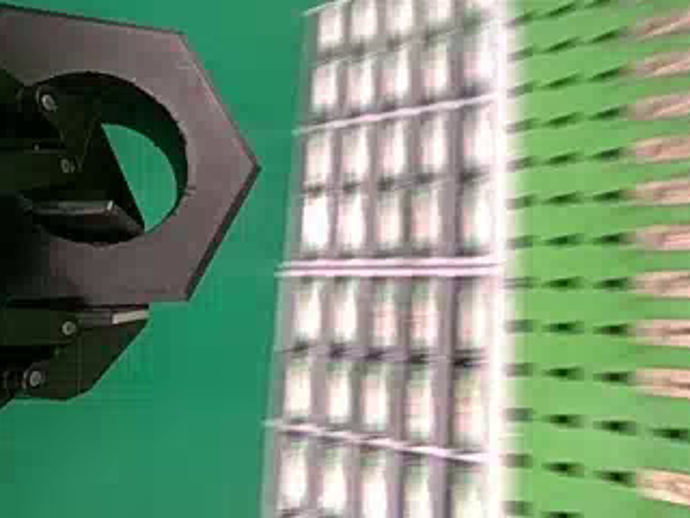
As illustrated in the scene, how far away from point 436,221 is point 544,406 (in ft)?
0.818

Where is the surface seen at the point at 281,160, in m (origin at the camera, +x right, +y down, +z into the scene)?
(-0.072, -0.111, 0.524)

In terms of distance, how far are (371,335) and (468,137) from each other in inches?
8.40

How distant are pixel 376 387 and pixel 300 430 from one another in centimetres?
9.5

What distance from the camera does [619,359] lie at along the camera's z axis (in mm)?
492

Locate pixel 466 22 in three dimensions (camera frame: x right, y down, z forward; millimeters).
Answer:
(124, -241, 476)

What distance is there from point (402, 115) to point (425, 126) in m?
0.032

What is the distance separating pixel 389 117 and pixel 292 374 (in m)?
0.289

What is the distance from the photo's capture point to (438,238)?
1.459 feet

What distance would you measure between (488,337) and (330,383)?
159mm

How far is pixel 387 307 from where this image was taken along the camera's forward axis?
17.82 inches

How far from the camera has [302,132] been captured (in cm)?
54.0

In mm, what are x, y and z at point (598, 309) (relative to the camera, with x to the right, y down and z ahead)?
(276, 55, 510)

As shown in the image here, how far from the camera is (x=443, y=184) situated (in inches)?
17.84

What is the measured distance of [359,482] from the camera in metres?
0.433

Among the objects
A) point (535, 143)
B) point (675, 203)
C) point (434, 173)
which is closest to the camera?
point (434, 173)

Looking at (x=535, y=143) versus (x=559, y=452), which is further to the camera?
(x=535, y=143)

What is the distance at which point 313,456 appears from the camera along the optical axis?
457mm

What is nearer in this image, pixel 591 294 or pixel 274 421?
pixel 274 421

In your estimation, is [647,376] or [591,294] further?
[591,294]

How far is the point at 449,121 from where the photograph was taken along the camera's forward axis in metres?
0.465

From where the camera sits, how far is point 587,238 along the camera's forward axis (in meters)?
0.529

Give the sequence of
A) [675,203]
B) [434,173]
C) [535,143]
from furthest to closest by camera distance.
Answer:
[535,143]
[675,203]
[434,173]
